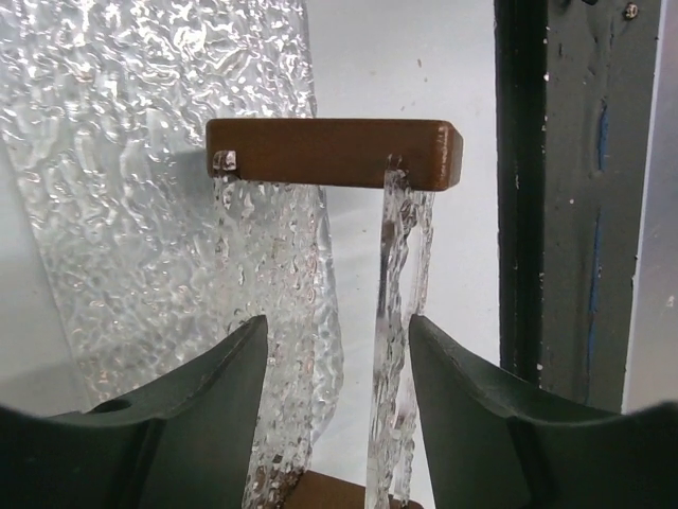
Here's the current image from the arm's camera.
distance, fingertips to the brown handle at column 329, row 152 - 0.059 meters
